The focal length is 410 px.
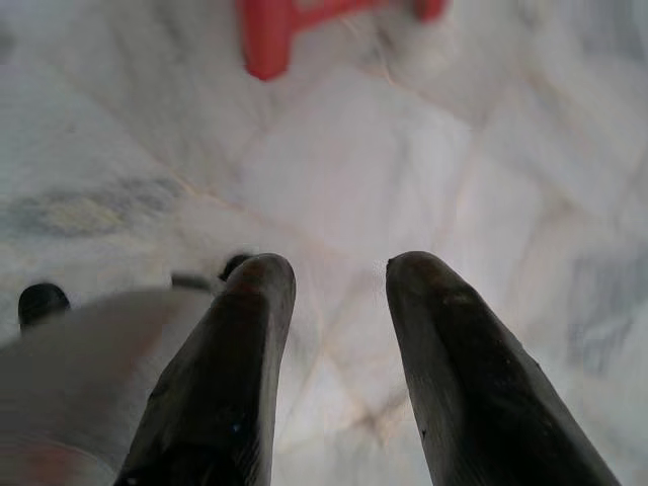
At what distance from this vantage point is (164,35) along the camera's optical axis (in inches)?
24.86

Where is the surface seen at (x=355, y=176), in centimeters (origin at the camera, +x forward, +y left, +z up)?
(65.9, -5.5, 10.0)

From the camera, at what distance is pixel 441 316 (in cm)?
6.8

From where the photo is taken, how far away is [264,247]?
0.65 metres

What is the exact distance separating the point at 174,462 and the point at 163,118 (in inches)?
25.77

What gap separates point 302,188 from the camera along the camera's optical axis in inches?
25.67

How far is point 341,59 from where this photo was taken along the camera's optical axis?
25.69 inches

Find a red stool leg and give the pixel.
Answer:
[265, 36]

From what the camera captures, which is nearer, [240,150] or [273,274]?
[273,274]

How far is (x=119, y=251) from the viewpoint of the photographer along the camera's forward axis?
633mm

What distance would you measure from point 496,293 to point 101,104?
71.2 centimetres

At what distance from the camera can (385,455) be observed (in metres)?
0.68

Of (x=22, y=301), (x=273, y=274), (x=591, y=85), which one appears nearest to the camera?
(x=273, y=274)

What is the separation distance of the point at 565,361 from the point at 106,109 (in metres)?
0.88

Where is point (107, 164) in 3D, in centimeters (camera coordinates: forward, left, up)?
(62.9, 33.3, 11.5)

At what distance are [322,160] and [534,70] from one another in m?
0.41

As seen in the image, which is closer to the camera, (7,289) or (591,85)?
(7,289)

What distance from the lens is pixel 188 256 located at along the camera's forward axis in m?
0.64
